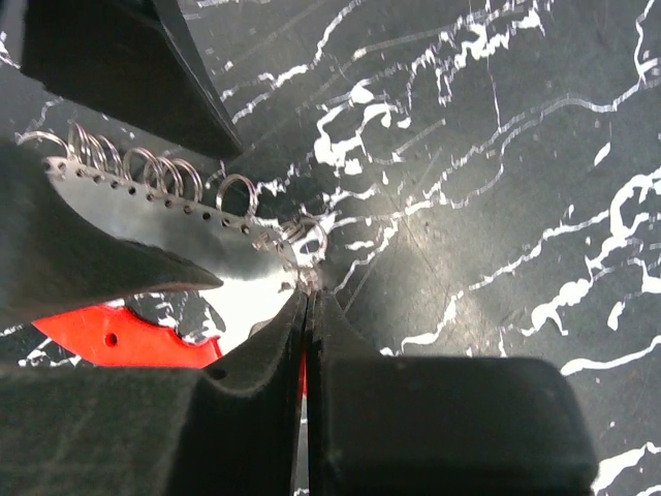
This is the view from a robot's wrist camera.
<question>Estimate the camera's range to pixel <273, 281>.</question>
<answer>around 7.3 inches</answer>
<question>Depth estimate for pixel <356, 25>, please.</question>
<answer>around 7.4 inches</answer>
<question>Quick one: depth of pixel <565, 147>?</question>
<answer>around 6.9 inches</answer>
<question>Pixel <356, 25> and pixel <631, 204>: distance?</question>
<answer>around 5.7 inches</answer>
